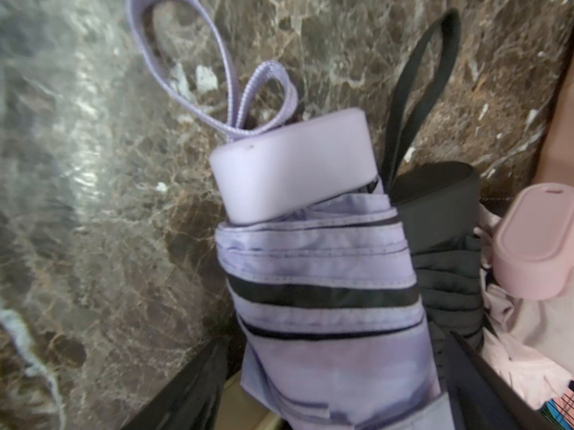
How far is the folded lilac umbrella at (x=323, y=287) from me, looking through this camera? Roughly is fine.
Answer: ~3 inches
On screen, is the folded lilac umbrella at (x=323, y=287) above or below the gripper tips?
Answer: Above
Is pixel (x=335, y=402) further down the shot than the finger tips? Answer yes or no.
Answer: Yes
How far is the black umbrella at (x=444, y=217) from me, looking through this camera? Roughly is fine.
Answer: ~4 inches
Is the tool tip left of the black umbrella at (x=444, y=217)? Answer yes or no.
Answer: Yes
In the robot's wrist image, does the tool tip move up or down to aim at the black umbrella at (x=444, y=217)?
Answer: Up
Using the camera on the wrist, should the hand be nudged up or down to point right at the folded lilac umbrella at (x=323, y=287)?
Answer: Up
